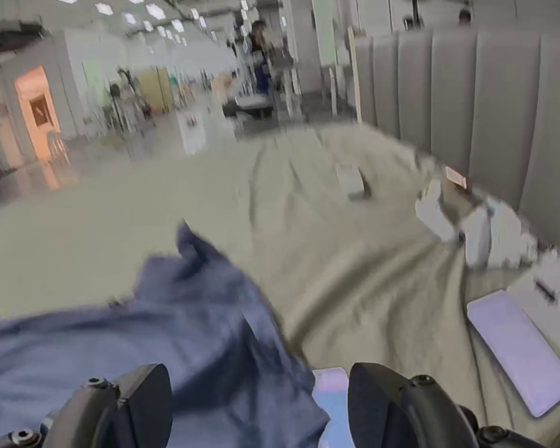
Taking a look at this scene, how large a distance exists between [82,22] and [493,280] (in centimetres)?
854.5

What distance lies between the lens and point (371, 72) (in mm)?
901

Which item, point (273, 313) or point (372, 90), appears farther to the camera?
point (372, 90)

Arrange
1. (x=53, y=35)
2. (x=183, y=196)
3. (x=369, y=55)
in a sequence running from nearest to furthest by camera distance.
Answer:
(x=183, y=196) → (x=369, y=55) → (x=53, y=35)

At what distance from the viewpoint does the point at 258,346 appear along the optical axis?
0.29 metres

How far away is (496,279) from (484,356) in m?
0.14

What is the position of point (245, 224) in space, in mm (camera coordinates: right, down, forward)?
(-64, 1, 531)

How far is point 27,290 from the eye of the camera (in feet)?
1.35

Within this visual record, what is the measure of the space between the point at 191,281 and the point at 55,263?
353mm

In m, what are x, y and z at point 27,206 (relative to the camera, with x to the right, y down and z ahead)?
(-1.013, -0.089, 0.874)

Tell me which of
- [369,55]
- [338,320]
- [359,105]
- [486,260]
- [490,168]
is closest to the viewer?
[338,320]

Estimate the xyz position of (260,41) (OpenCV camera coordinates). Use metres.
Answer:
(-0.236, -2.642, 3.681)

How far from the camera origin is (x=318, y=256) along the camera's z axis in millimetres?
428

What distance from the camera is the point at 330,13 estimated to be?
125.35 inches

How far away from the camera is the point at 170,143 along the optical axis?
366.1 centimetres

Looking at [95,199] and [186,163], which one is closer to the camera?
[95,199]

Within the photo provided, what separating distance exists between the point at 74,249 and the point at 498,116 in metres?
0.92

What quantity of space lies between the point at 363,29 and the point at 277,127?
1.58 m

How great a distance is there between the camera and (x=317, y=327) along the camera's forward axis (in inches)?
12.48

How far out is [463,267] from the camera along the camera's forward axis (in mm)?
364

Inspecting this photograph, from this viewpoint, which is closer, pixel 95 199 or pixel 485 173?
pixel 485 173

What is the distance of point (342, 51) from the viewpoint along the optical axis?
331.1cm

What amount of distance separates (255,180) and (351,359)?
20.24 inches
